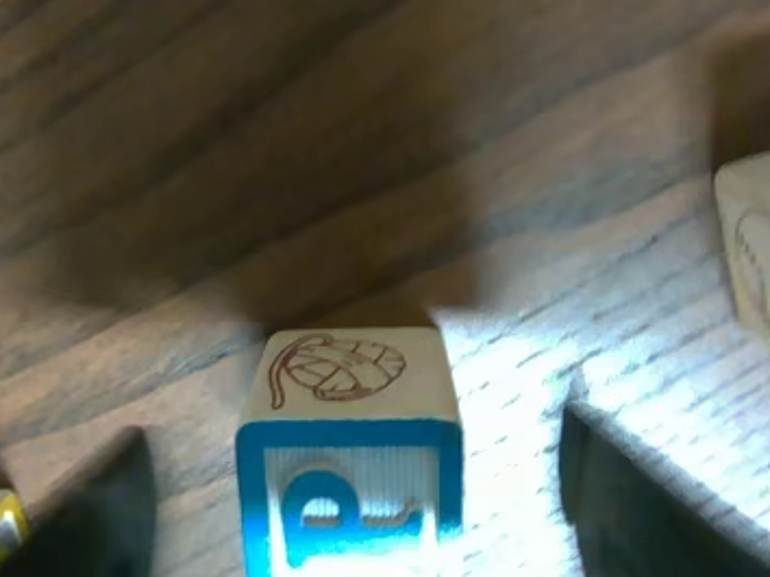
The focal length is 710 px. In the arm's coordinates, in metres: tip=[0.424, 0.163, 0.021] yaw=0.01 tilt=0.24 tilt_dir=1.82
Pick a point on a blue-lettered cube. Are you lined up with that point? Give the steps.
Blue-lettered cube: at (346, 445)
Spot straight below the gripper: (342, 482)
Offset right in the picture ≈ 0.000 m
Offset up in the picture ≈ 0.007 m
Picture right, in the arm's axes = (cos(yaw), sin(yaw)) = (cos(0.01), sin(0.01)) = (1.000, 0.010)
Picture up, in the arm's axes = (-sin(yaw), cos(yaw)) = (-0.010, 1.000)
Move = offset right × picture right + offset up × picture up = 0.000 × (1.000, 0.010) + 0.007 × (-0.010, 1.000) = (0.000, 0.007) m
New position = tip + move = (0.424, 0.163) + (0.000, 0.007) = (0.424, 0.170) m
Distance to move = √(0.000² + 0.007²) = 0.007 m
Lined up (within 0.02 m)? 0.007 < 0.02, so yes
